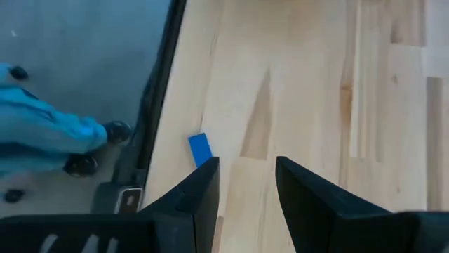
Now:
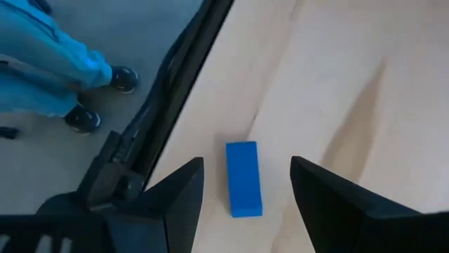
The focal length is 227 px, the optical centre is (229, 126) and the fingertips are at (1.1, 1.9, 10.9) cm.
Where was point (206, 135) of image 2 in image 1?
[176, 137]
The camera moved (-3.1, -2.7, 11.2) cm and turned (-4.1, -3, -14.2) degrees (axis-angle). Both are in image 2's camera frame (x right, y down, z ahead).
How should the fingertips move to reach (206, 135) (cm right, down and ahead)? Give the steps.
Match in image 1: (176, 137)
Lens distortion: small
Corrected for the turn = (176, 137) rotated by (4.1, 3, 14.2) degrees = (189, 109)
Disparity in y = 109 − 135 = -26 px
Pixels from centre = 109 − 126 = -17 px
Depth = (focal length × move down − pixels from centre × move ahead) ÷ disparity = (227 × (-2.7) − (-17) × 11.2) ÷ (-26) = (-612.9 − (-190.4)) ÷ (-26) = -422.5 ÷ (-26) = 16.2 cm
Right of the camera = (x − centre x) × depth ÷ focal length = (206 − 229) × 16.2 ÷ 227 = -1.6 cm
Down from the camera = (y − centre y) × depth ÷ focal length = (135 − 126) × 16.2 ÷ 227 = 0.6 cm
Offset = (right, down, depth) − fingertips = (-1.6, 0.6, 16.2) − (1.1, 1.9, 10.9) = (-2.7, -1.3, 5.3) cm
Is that point where the fingertips would close? no
